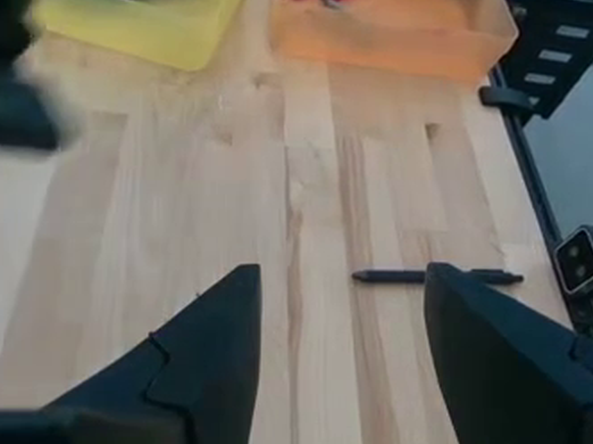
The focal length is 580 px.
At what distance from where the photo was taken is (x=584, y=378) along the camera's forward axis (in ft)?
0.212

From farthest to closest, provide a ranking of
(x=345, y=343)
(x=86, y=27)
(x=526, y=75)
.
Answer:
(x=526, y=75), (x=86, y=27), (x=345, y=343)

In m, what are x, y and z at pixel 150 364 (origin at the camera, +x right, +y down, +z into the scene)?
(-0.017, 0.016, 0.068)

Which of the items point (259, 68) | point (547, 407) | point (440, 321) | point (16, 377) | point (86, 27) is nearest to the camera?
point (547, 407)

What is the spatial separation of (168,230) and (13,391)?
0.151 meters

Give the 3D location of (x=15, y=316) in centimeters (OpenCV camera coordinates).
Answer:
(-18.7, 6.3, 38.5)

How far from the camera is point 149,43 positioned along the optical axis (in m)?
0.532

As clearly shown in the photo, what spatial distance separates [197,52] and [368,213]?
0.722 feet

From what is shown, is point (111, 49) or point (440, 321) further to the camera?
point (111, 49)

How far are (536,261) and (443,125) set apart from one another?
16.3 centimetres

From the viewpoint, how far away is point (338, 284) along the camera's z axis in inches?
17.61

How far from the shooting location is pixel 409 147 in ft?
1.801

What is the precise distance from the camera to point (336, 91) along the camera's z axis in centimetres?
57.5

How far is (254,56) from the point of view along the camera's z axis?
22.93 inches

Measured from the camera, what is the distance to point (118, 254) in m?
0.426

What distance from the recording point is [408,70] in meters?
0.611

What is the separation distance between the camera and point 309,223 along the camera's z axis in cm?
47.6

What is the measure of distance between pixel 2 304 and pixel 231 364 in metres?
0.367

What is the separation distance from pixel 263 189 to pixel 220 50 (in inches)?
7.06

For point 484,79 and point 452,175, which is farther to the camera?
point 484,79

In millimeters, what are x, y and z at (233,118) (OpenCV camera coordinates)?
(-58, -95, 526)
